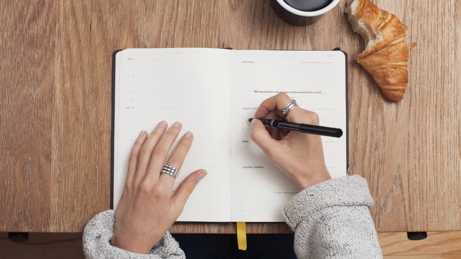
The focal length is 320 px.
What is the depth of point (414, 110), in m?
0.43
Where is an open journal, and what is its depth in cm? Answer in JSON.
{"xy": [225, 118], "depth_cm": 41.9}
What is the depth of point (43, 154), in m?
0.42
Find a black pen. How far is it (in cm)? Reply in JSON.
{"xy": [301, 127], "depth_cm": 36.2}
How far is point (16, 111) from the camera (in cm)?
42.5
